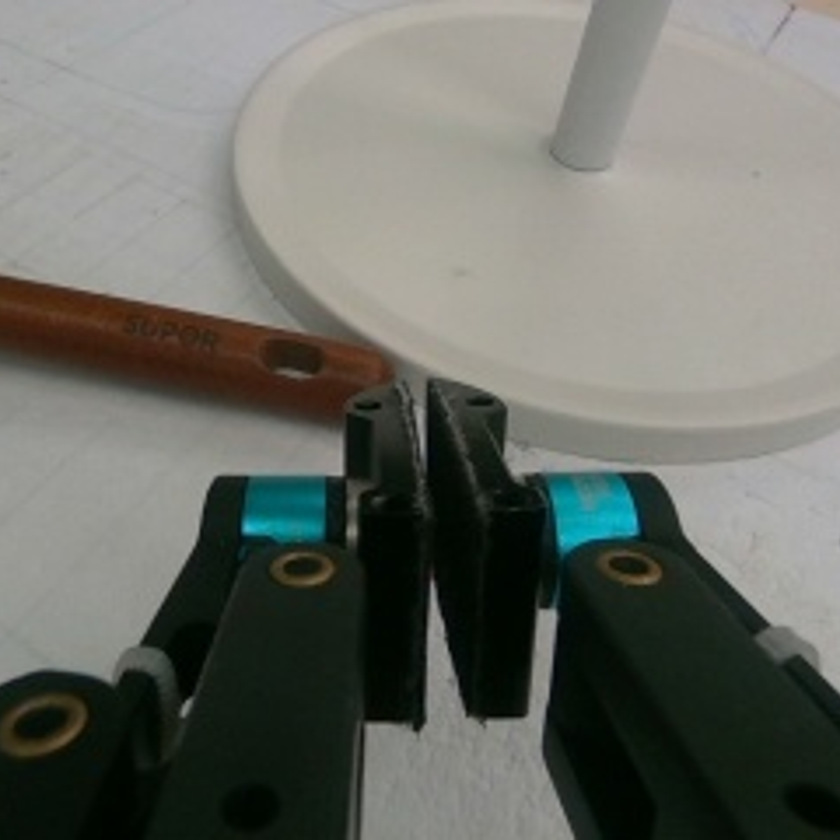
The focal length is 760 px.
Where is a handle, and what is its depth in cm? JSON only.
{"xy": [281, 369], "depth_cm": 16.5}
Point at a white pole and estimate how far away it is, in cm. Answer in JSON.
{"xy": [603, 64], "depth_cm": 19.8}
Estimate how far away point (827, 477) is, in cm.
17.1
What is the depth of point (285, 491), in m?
0.087
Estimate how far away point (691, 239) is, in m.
0.198
